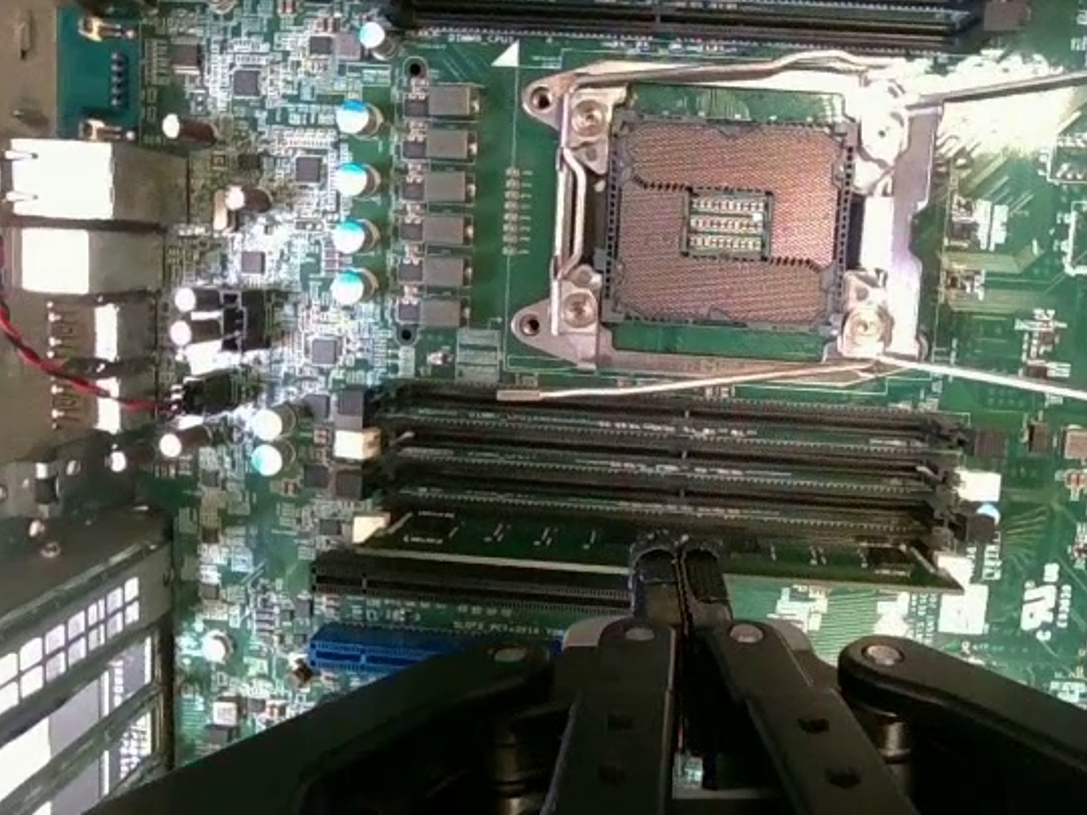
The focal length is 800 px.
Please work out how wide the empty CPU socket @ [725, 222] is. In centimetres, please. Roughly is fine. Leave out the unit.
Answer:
6
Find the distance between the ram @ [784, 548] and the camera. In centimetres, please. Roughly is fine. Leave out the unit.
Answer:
19
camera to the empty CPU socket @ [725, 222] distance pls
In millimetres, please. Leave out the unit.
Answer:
194
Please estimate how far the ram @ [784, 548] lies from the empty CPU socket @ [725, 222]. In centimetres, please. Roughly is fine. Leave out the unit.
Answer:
8
